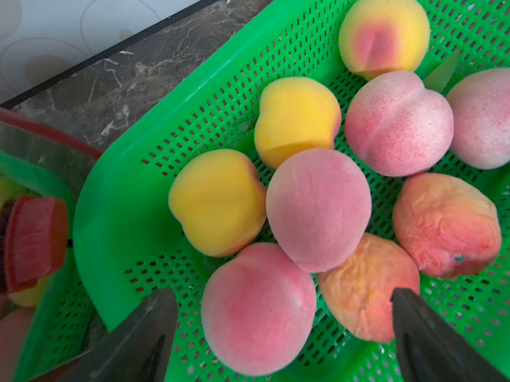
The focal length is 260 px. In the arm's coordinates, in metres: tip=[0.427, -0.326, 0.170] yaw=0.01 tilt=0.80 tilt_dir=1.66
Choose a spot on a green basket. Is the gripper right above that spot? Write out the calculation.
Green basket: pixel (109, 228)
Going straight down, the gripper lands at: (291, 276)
Gap right in the picture ≈ -0.128 m
Gap up in the picture ≈ 0.029 m
Picture right, in the arm's axes = (cos(yaw), sin(yaw)) = (cos(0.01), sin(0.01)) = (1.000, 0.010)
Picture up, in the arm's axes = (-sin(yaw), cos(yaw)) = (-0.010, 1.000)
Move = gap right · picture right + gap up · picture up = -0.128 · (1.000, 0.010) + 0.029 · (-0.010, 1.000) = (-0.128, 0.028) m
New position = tip + move = (0.427, -0.326) + (-0.128, 0.028) = (0.299, -0.298) m
Distance to move = √((-0.128)² + 0.028²) = 0.131 m
Lined up (within 0.02 m)? 0.131 ≥ 0.02, so no
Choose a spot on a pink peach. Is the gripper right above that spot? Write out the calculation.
Pink peach: pixel (259, 308)
Going straight down, the gripper lands at: (291, 276)
Gap right in the picture ≈ -0.020 m
Gap up in the picture ≈ -0.016 m
Picture right, in the arm's axes = (cos(yaw), sin(yaw)) = (cos(0.01), sin(0.01)) = (1.000, 0.010)
Picture up, in the arm's axes = (-sin(yaw), cos(yaw)) = (-0.010, 1.000)
Move = gap right · picture right + gap up · picture up = -0.020 · (1.000, 0.010) + (-0.016) · (-0.010, 1.000) = (-0.020, -0.016) m
New position = tip + move = (0.427, -0.326) + (-0.020, -0.016) = (0.407, -0.342) m
Distance to move = √((-0.020)² + (-0.016)²) = 0.026 m
Lined up (within 0.02 m)? 0.026 ≥ 0.02, so no
